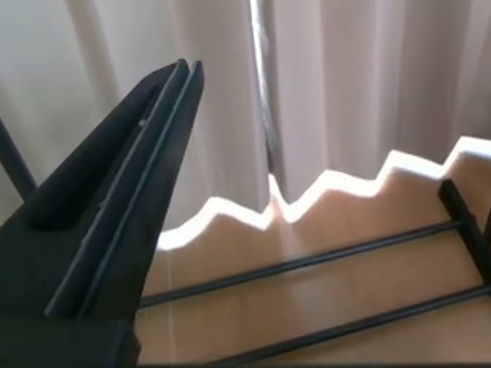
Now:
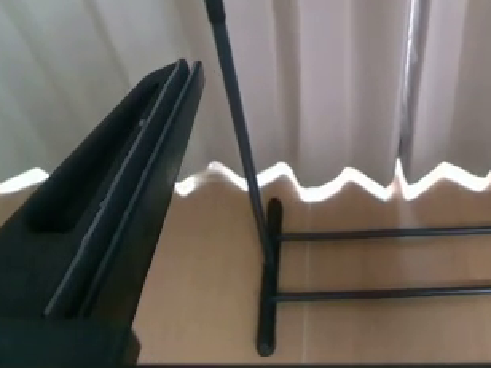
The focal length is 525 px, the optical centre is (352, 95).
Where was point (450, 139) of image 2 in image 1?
[328, 142]
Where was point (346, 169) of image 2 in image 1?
[211, 200]
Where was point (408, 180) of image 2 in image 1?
[287, 199]
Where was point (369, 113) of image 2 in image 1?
[223, 127]
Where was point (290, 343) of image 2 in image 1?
out of view
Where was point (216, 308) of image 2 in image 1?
out of view
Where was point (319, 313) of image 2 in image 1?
out of view
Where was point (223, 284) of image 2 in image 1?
out of view
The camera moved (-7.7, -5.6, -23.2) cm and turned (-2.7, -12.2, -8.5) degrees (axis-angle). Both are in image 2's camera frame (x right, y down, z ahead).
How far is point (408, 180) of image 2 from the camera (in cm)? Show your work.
In image 1: (287, 199)
Lens distortion: small
With the camera's turn undone = (287, 199) rotated by (2.7, 12.2, 8.5) degrees = (386, 171)
Disparity in x = 386 - 408 = -22 px
Pixels from centre = 386 - 352 = 34 px
Depth = (focal length * move right - pixels from centre * move ahead) / disparity = (525 * (-7.7) - 34 * (-23.2)) / (-22) = (-4042.5 - (-788.8)) / (-22) = -3253.7 / (-22) = 147.9 cm
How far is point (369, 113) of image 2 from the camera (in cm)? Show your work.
In image 1: (223, 127)
Lens distortion: small
With the camera's turn undone = (223, 127) rotated by (2.7, 12.2, 8.5) degrees = (336, 91)
Disparity in x = 336 - 369 = -33 px
Pixels from centre = 336 - 352 = -16 px
Depth = (focal length * move right - pixels from centre * move ahead) / disparity = (525 * (-7.7) - (-16) * (-23.2)) / (-33) = (-4042.5 - 371.2) / (-33) = -4413.7 / (-33) = 133.7 cm
